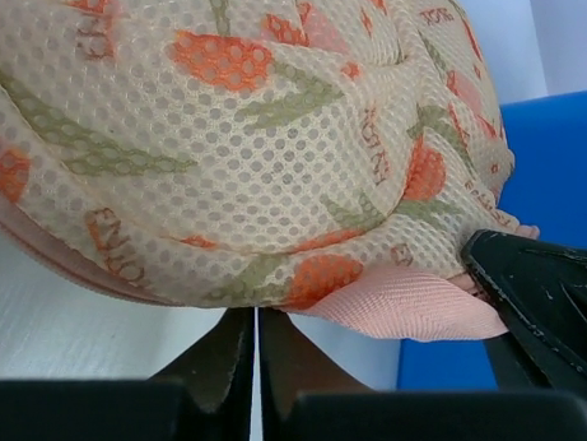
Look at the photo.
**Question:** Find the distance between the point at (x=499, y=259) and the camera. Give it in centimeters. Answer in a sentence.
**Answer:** The point at (x=499, y=259) lies at roughly 15.5 centimeters from the camera.

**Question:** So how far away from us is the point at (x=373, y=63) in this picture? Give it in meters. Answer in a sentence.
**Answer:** The point at (x=373, y=63) has a depth from the camera of 0.126 meters.

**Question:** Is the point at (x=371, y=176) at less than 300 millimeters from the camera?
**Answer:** Yes.

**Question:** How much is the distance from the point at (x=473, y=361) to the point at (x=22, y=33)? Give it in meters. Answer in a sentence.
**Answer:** The real-world distance between the point at (x=473, y=361) and the point at (x=22, y=33) is approximately 0.309 meters.

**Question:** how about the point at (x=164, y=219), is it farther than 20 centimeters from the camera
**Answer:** No.

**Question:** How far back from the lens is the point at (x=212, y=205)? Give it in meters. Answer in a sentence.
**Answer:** From the lens, the point at (x=212, y=205) is about 0.096 meters away.

